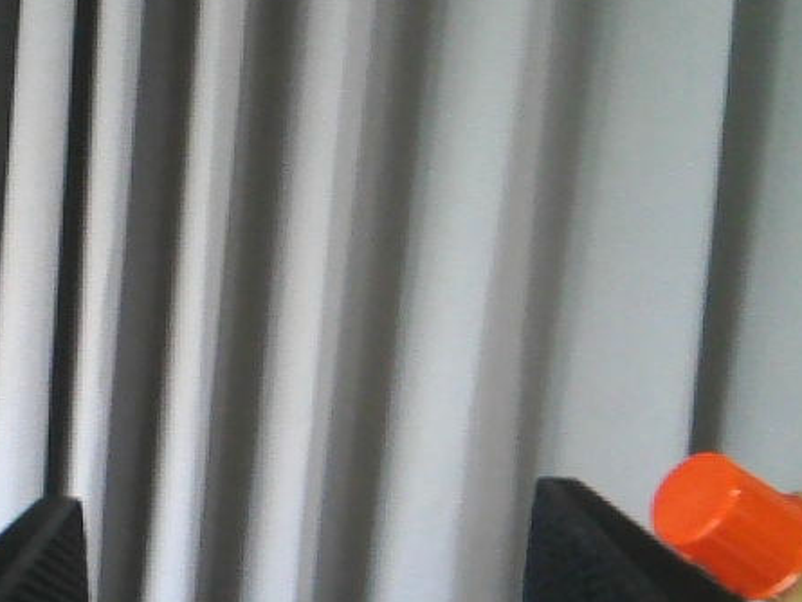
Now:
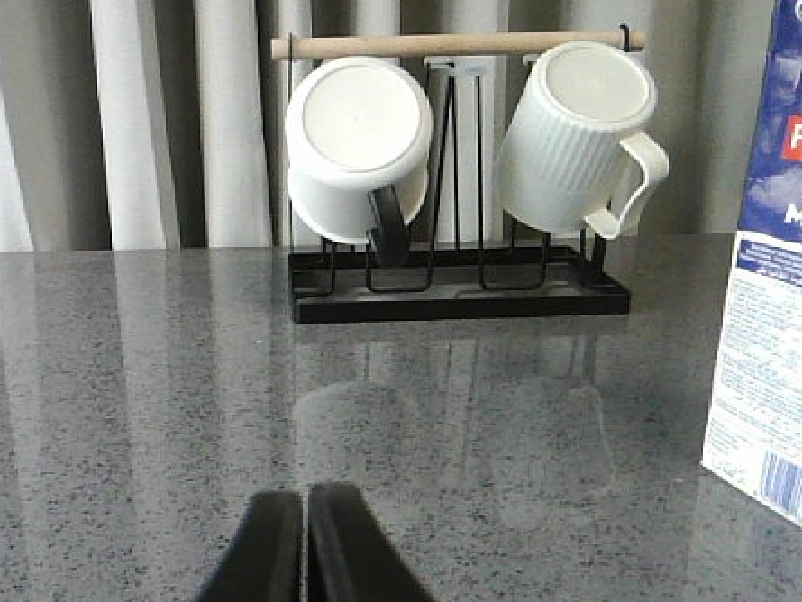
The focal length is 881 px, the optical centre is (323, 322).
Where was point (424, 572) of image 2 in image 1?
out of view
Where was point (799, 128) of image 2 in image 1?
out of view
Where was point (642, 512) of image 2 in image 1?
out of view
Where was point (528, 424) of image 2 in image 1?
out of view
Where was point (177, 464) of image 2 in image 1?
out of view
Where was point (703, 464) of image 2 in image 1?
out of view
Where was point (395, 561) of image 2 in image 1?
on the gripper
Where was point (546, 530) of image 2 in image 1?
out of view
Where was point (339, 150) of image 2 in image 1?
out of view
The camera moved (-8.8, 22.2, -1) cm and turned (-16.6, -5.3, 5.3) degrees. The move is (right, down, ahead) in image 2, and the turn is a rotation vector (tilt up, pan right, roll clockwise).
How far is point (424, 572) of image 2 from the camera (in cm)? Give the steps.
Match in image 1: out of view, so can't triangulate
Depth ≈ 33.0 cm
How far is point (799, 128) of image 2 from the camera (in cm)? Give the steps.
Match in image 1: out of view, so can't triangulate
Depth ≈ 33.1 cm
